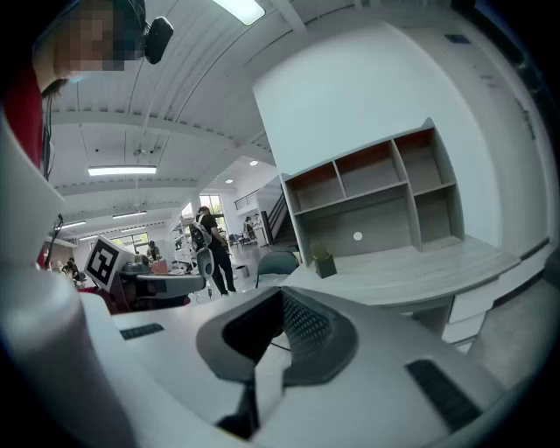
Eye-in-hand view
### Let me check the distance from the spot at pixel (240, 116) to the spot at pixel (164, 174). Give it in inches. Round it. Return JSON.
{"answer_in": 92}

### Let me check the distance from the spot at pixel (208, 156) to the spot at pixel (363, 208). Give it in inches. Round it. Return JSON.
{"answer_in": 127}

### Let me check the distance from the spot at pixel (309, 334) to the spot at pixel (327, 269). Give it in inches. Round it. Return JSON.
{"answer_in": 23}

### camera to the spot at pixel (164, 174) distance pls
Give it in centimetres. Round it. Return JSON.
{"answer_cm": 250}

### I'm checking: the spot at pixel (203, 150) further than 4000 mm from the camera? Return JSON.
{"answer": false}

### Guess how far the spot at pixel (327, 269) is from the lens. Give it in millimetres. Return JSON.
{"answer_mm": 586}

